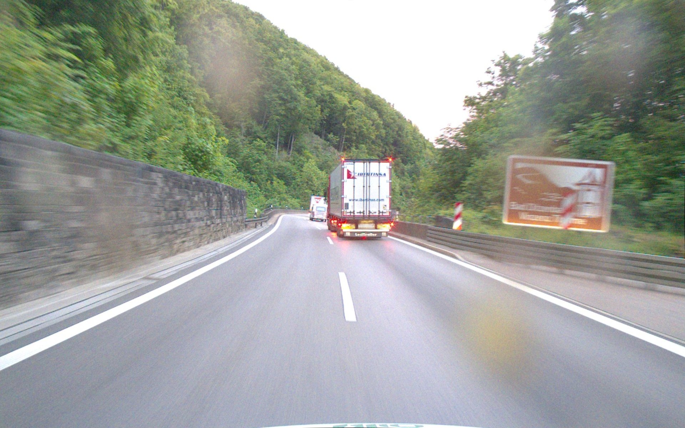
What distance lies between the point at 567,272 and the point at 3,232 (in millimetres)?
14178

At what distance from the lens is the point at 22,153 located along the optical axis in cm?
902

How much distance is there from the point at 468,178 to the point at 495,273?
2432 centimetres

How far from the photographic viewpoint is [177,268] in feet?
50.1

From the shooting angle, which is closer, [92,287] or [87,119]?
[92,287]

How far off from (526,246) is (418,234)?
13.0 metres

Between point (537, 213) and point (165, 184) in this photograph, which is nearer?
point (165, 184)

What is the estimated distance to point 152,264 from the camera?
15328 millimetres

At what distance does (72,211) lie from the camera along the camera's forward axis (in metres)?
10.7

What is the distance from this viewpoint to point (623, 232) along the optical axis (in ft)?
77.7

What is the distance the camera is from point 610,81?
37.2 m

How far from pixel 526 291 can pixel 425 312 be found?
10.8ft

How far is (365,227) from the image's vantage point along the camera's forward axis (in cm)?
2855

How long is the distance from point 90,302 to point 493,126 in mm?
47569

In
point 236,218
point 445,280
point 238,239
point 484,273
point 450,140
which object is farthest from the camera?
point 450,140

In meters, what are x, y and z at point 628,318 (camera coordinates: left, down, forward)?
(-4.17, 1.54, 8.59)

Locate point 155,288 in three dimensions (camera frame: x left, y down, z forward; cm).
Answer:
(386, 149, 1153)

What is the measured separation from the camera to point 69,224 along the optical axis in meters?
10.6

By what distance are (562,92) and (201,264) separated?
104 feet

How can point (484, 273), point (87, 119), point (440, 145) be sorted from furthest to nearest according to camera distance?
point (440, 145)
point (87, 119)
point (484, 273)

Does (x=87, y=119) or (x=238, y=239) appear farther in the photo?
(x=238, y=239)

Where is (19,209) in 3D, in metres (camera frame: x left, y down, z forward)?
(5.05, -0.02, 8.83)

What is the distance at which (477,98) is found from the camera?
203 ft
